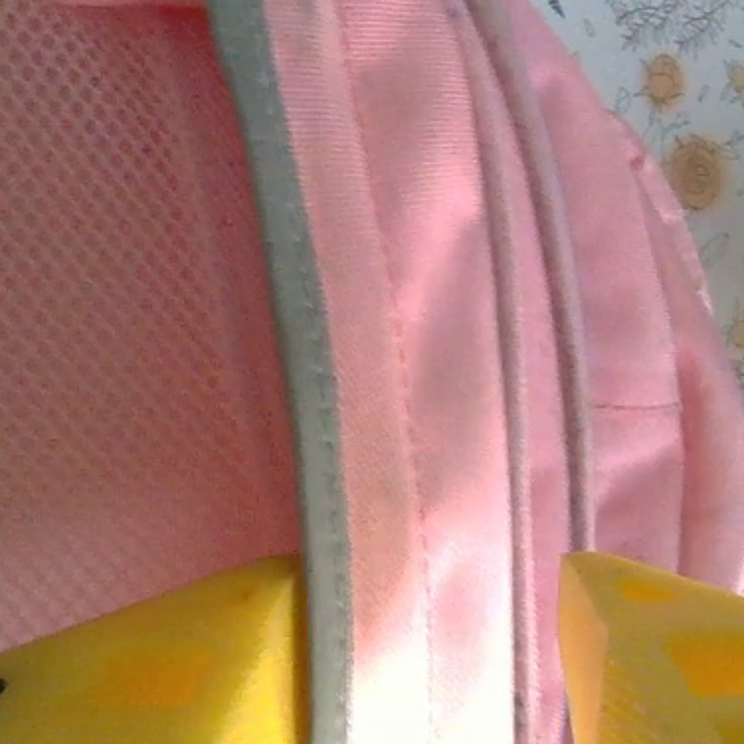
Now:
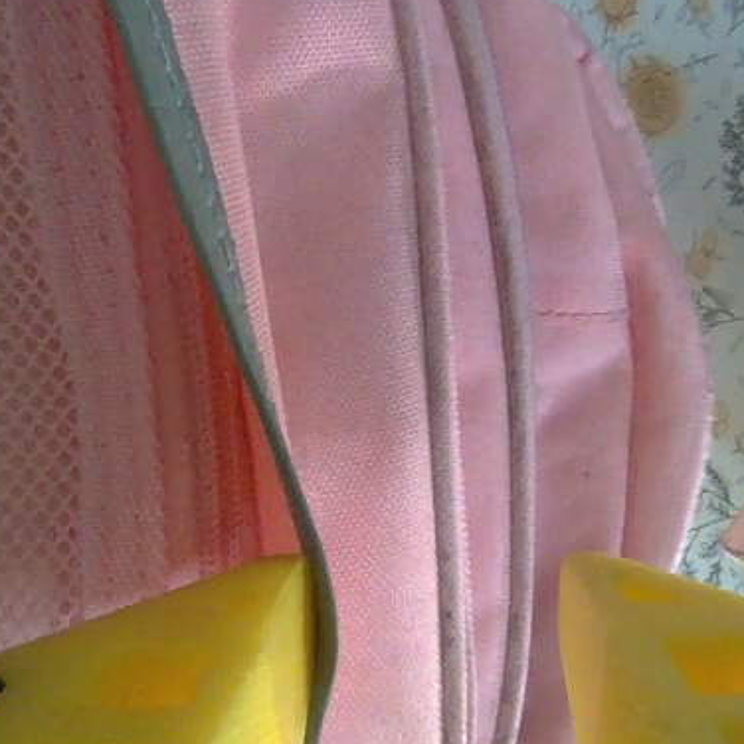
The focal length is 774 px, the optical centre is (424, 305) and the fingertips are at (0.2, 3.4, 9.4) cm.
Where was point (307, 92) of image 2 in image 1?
[409, 223]
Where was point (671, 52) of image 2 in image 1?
[715, 130]
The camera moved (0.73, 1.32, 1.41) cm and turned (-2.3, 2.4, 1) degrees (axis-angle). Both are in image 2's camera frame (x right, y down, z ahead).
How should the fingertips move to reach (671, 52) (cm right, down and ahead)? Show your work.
Same point in image 1: (715, 130)
Lens distortion: small
With the camera's turn undone = (715, 130) rotated by (2.3, -2.4, -1) degrees = (678, 95)
Parallax in y = 95 - 52 = 43 px
Pixels from centre = 95 - 305 = -210 px
Depth = (focal length * move down - pixels from centre * move ahead) / parallax = (774 * 1.32 - (-210) * 1.41) / 43 = (1021.68 - (-296.1)) / 43 = 1317.78 / 43 = 30.6 cm
Right of the camera = (x - centre x) * depth / focal length = (671 - 424) * 30.6 / 774 = 9.8 cm
Down from the camera = (y - centre y) * depth / focal length = (52 - 305) * 30.6 / 774 = -10.0 cm
From the fingertips = (right, down, depth) - fingertips = (9.8, -10.0, 30.6) - (0.2, 3.4, 9.4) = (9.6, -13.4, 21.2) cm
Between the fingers? no
